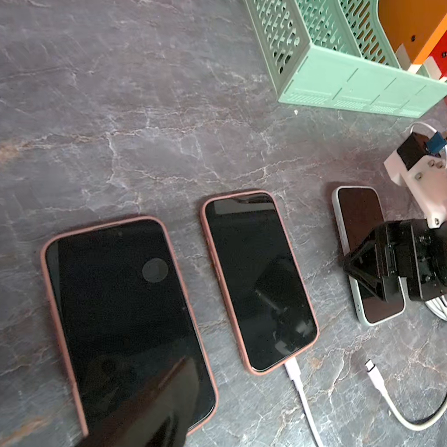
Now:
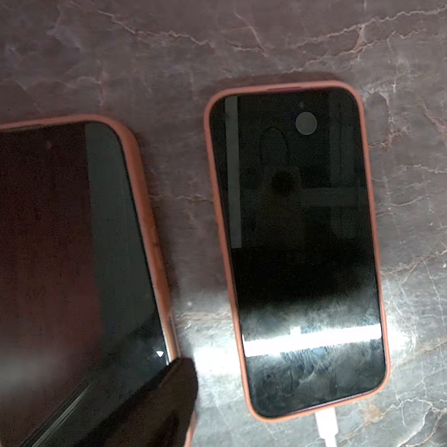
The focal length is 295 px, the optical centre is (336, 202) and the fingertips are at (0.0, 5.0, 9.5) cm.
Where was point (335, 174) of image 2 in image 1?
[267, 235]
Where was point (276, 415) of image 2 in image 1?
[264, 368]
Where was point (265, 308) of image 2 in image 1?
[247, 307]
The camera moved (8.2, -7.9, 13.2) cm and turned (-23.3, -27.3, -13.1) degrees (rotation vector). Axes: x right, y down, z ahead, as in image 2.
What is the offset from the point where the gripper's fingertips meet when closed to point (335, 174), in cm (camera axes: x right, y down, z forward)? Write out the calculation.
Same point in image 1: (267, 235)
Lens distortion: small
With the camera's turn undone = (267, 235) rotated by (23.3, 27.3, 13.1) degrees = (420, 110)
Shift in x = 420 - 335 = 85 px
Pixels from centre = 420 - 336 = 84 px
Depth = (focal length * move right - pixels from centre * move ahead) / shift = (295 * 8.2 - 84 * 13.2) / 85 = (2419 - 1108.8) / 85 = 1310.2 / 85 = 15.4 cm
Right of the camera = (x - centre x) * depth / focal length = (335 - 336) * 15.4 / 295 = -0.1 cm
Down from the camera = (y - centre y) * depth / focal length = (174 - 202) * 15.4 / 295 = -1.5 cm
From the fingertips = (right, down, depth) - fingertips = (-0.1, -1.5, 15.4) - (0.0, 5.0, 9.5) = (-0.1, -6.5, 5.9) cm
Between the fingers? no
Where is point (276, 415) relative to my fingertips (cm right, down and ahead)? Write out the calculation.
Same point in image 1: (264, 368)
Lens distortion: small
With the camera's turn undone = (264, 368) rotated by (23.3, 27.3, 13.1) degrees = (390, 229)
Shift in y = 229 - 415 = -186 px
Pixels from centre = 229 - 202 = 27 px
Depth = (focal length * move down - pixels from centre * move ahead) / shift = (295 * (-7.9) - 27 * 13.2) / (-186) = (-2330.5 - 356.4) / (-186) = -2686.9 / (-186) = 14.4 cm
Right of the camera ≈ -3.0 cm
Down from the camera ≈ 9.7 cm
From the fingertips = (right, down, depth) - fingertips = (-3.0, 9.7, 14.4) - (0.0, 5.0, 9.5) = (-3.0, 4.7, 4.9) cm
Between the fingers? no
